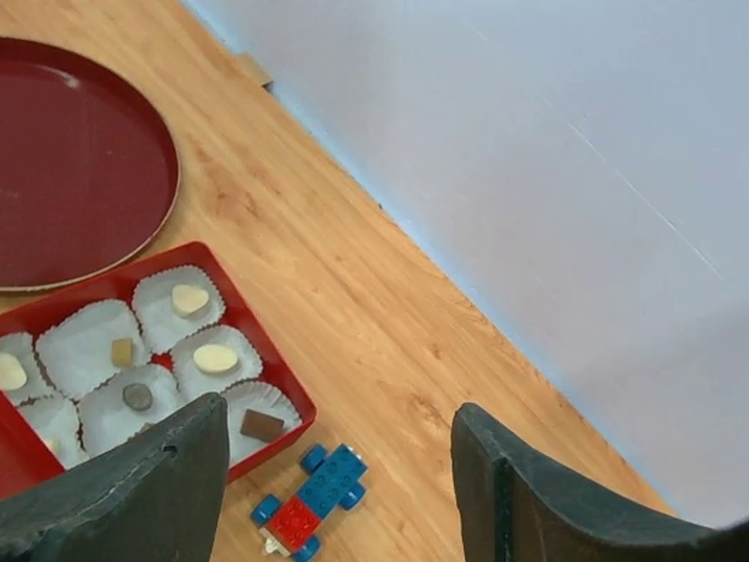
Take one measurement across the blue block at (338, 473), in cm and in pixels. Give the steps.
Real span ≈ 5.9 cm
Edge pixels: (309, 505), (355, 456)
Apparent span = √((355 - 309)² + (505 - 456)²) = 67 px
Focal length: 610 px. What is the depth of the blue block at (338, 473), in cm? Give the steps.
Distance = focal length · real span / apparent span = 610 · 5.9 / 67 = 53.7 cm
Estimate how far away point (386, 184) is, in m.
0.73
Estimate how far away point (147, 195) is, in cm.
62.2
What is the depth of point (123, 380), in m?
0.52
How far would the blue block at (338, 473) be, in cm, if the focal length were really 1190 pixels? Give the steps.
Distance = focal length · real span / apparent span = 1190 · 5.9 / 67 = 104.8 cm
